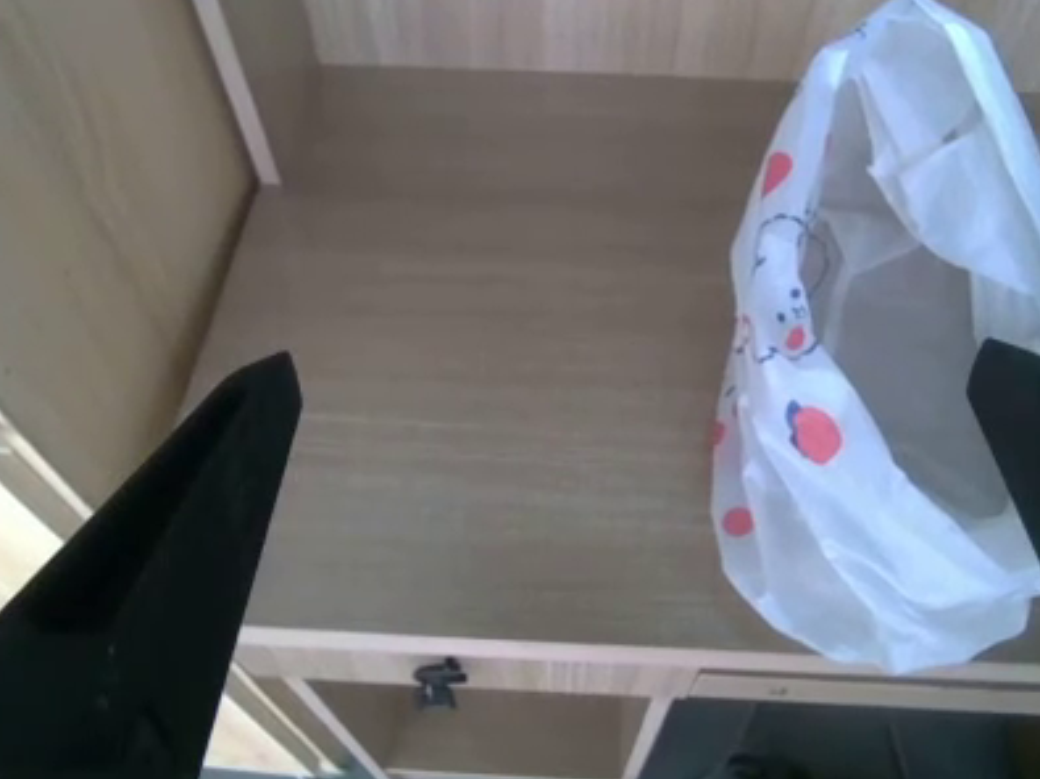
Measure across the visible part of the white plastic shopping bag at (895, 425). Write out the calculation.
Real span ≈ 33.3 cm
Edge pixels: (871, 661), (938, 4)
Apparent span = √((938 − 871)² + (661 − 4)²) = 660 px
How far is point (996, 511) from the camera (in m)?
0.494
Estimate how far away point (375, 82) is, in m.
0.702
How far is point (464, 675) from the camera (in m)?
0.503
